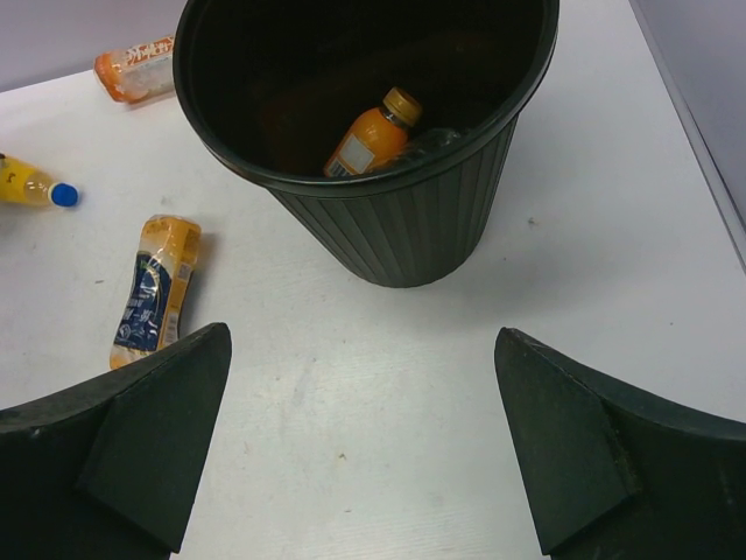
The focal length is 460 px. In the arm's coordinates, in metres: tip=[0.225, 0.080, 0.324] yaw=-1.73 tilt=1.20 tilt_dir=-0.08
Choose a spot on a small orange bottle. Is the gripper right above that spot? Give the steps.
Small orange bottle: pixel (377, 137)
Spot straight below the gripper: (427, 400)
Error right in the picture ≈ -0.036 m
Error up in the picture ≈ 0.249 m
Picture right, in the arm's axes = (cos(yaw), sin(yaw)) = (cos(-1.73), sin(-1.73)) = (-0.159, -0.987)
Picture up, in the arm's axes = (-sin(yaw), cos(yaw)) = (0.987, -0.159)
Move = error right × picture right + error up × picture up = -0.036 × (-0.159, -0.987) + 0.249 × (0.987, -0.159) = (0.251, -0.004) m
Goal = tip + move = (0.225, 0.080) + (0.251, -0.004) = (0.476, 0.076) m
Distance to move = √(0.251² + (-0.004)²) = 0.251 m
Lined up (within 0.02 m)? 0.251 ≥ 0.02, so no
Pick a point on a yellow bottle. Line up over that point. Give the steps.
Yellow bottle: pixel (169, 239)
Spot straight below the gripper: (427, 400)
Error right in the picture ≈ -0.269 m
Error up in the picture ≈ 0.166 m
Picture right, in the arm's axes = (cos(yaw), sin(yaw)) = (cos(-1.73), sin(-1.73)) = (-0.159, -0.987)
Picture up, in the arm's axes = (-sin(yaw), cos(yaw)) = (0.987, -0.159)
Move = error right × picture right + error up × picture up = -0.269 × (-0.159, -0.987) + 0.166 × (0.987, -0.159) = (0.207, 0.239) m
Goal = tip + move = (0.225, 0.080) + (0.207, 0.239) = (0.432, 0.319) m
Distance to move = √(0.207² + 0.239²) = 0.316 m
Already lined up (within 0.02 m)? 0.316 ≥ 0.02, so no
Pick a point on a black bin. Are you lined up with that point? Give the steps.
Black bin: pixel (275, 76)
Spot straight below the gripper: (427, 400)
Error right in the picture ≈ -0.106 m
Error up in the picture ≈ 0.252 m
Picture right, in the arm's axes = (cos(yaw), sin(yaw)) = (cos(-1.73), sin(-1.73)) = (-0.159, -0.987)
Picture up, in the arm's axes = (-sin(yaw), cos(yaw)) = (0.987, -0.159)
Move = error right × picture right + error up × picture up = -0.106 × (-0.159, -0.987) + 0.252 × (0.987, -0.159) = (0.266, 0.065) m
Goal = tip + move = (0.225, 0.080) + (0.266, 0.065) = (0.491, 0.145) m
Distance to move = √(0.266² + 0.065²) = 0.274 m
Lined up (within 0.02 m)? 0.274 ≥ 0.02, so no
